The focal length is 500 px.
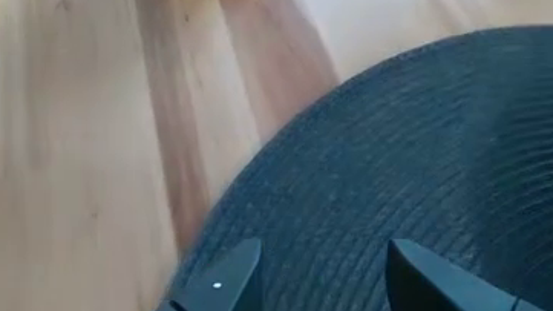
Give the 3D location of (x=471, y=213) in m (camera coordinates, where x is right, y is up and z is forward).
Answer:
(0.079, -0.024, 0.198)

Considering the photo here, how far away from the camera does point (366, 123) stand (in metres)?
0.225

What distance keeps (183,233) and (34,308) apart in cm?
6.2

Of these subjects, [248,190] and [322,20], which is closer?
[248,190]

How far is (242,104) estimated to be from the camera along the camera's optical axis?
236mm

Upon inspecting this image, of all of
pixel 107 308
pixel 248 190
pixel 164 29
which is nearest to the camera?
pixel 107 308

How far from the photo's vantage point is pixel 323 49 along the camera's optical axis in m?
0.252

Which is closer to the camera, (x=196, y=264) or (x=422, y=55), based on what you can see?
(x=196, y=264)

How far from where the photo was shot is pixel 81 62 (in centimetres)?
25.6

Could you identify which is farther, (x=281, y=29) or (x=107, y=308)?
(x=281, y=29)

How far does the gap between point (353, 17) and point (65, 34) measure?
0.502ft

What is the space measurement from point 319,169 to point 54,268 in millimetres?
115

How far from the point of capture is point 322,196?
206mm

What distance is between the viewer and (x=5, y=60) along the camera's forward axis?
10.21 inches

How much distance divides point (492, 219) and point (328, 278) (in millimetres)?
71

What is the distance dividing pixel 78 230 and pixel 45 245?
0.047ft

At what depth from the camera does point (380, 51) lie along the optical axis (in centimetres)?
25.0

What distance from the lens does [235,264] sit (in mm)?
90

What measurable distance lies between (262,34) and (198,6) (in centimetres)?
4.2

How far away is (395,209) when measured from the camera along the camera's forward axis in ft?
0.661

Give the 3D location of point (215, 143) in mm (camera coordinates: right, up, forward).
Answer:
(-27, 5, 225)

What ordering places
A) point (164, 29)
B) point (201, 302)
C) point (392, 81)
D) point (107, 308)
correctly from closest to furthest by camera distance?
point (201, 302) → point (107, 308) → point (392, 81) → point (164, 29)

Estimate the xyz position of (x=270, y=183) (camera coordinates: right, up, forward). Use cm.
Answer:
(-0.2, -1.2, 21.1)
